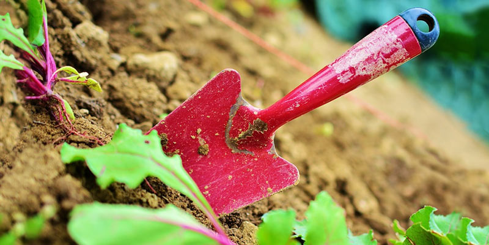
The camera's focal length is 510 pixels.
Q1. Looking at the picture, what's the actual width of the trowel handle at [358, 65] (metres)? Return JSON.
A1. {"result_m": 0.026}

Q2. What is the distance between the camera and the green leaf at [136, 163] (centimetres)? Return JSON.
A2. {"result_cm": 29.9}

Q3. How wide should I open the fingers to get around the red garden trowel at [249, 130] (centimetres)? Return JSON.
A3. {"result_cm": 9.6}

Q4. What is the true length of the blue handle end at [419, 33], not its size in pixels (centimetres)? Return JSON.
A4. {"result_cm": 2.9}

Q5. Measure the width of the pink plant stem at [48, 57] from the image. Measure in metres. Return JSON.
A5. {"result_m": 0.006}

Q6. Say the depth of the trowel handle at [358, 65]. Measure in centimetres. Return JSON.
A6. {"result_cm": 35.4}

